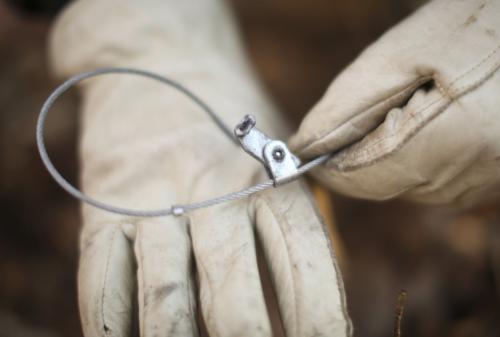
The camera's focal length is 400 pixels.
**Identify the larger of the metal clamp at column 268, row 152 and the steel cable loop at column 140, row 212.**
the steel cable loop

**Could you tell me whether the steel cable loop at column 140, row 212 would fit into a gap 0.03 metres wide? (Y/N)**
N

